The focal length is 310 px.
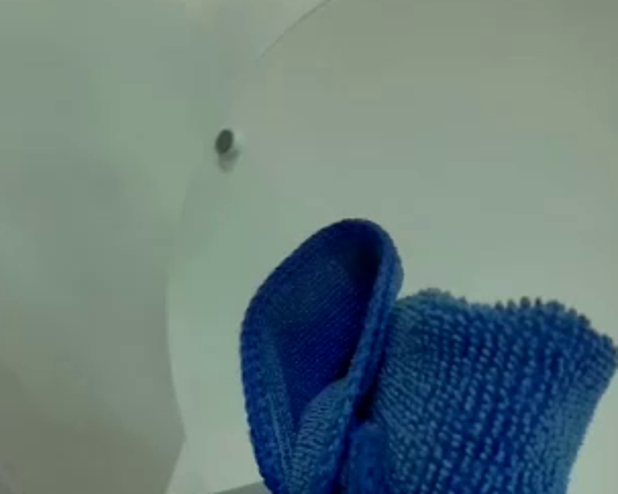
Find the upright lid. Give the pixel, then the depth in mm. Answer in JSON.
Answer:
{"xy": [545, 113], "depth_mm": 123}

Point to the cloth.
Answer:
(423,439)

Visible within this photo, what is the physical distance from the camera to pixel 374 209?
175 mm

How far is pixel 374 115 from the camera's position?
0.588 feet

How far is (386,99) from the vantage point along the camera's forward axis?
0.575 ft

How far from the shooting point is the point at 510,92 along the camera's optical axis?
0.442 feet

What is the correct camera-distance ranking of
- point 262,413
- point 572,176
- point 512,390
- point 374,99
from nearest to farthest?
point 512,390 < point 262,413 < point 572,176 < point 374,99

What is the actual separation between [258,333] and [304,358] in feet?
0.047

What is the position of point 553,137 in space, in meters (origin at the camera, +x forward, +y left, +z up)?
(0.121, -0.112, 0.060)

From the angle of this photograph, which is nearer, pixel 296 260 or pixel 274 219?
pixel 296 260

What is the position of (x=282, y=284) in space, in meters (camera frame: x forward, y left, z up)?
(0.087, 0.007, -0.010)

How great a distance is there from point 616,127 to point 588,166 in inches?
0.99

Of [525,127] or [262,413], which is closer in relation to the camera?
[262,413]

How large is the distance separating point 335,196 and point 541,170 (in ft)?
0.373

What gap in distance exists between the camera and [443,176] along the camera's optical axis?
6.04 inches

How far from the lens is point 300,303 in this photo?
0.084 metres

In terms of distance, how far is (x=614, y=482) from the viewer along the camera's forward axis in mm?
78

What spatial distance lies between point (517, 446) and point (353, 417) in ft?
0.102

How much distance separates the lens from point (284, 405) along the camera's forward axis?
0.241 feet
